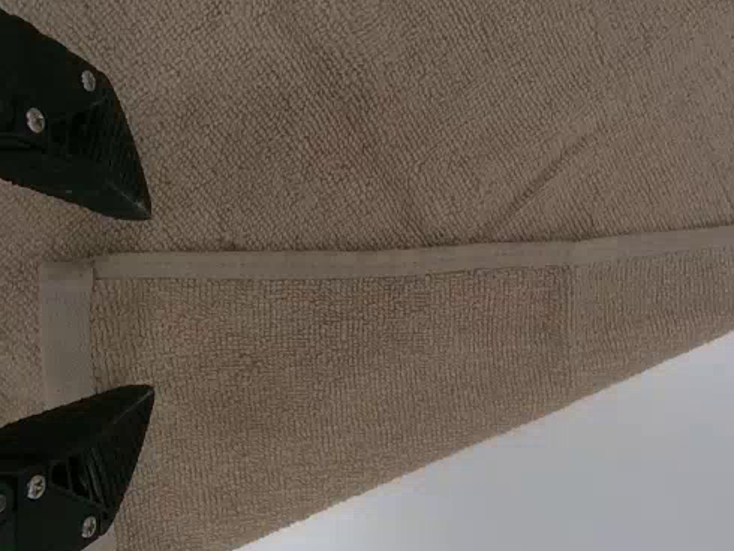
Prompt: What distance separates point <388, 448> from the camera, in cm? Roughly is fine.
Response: I'd say 24 cm.

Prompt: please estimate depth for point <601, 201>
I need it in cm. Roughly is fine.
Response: Close to 24 cm.

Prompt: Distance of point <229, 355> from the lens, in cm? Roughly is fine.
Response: I'd say 22 cm.

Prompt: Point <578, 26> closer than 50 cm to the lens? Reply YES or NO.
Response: YES.

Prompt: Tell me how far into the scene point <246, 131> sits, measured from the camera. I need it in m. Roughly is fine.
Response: Point <246, 131> sits about 0.21 m away.

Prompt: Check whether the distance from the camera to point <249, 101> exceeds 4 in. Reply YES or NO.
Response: YES.

